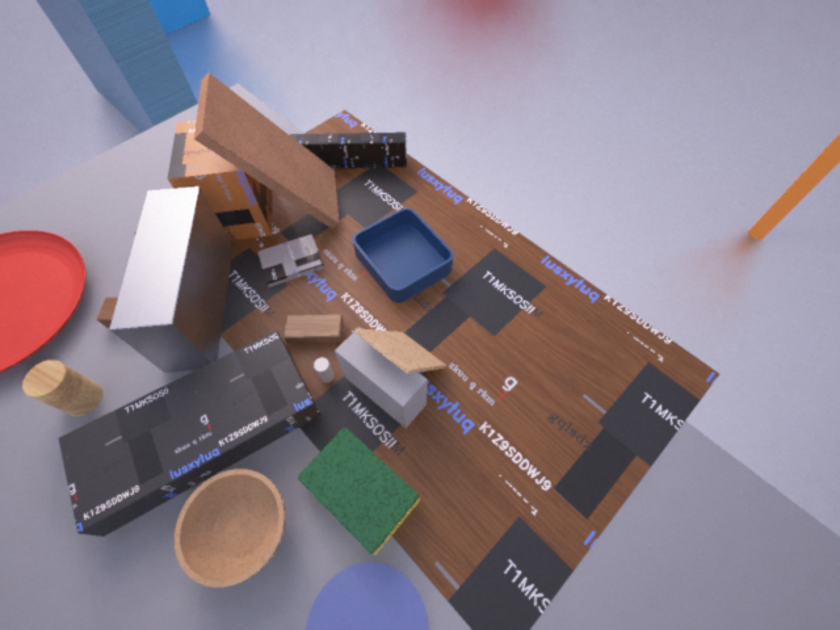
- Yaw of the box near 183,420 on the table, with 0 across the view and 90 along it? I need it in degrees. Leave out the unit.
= 31
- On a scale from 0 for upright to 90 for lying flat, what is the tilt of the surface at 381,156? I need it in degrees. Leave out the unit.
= 0
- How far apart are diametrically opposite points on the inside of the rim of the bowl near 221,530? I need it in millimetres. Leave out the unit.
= 79
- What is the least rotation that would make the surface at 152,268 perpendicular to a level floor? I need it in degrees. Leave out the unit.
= 90
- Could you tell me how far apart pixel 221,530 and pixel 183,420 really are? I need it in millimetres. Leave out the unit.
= 101
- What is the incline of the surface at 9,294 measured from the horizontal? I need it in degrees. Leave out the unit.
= 0
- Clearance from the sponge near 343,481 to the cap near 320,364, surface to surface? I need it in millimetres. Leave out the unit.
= 59
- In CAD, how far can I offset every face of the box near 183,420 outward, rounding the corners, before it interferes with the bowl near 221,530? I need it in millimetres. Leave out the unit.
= 13
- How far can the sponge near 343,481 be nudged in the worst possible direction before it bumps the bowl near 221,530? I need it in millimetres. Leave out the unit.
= 18
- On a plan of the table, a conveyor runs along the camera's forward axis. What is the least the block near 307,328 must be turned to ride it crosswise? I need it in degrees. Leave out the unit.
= 1
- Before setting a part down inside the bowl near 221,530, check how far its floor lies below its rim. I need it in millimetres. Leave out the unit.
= 25
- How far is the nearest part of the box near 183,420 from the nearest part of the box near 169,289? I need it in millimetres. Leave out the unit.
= 13
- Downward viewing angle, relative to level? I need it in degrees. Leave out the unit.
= 60
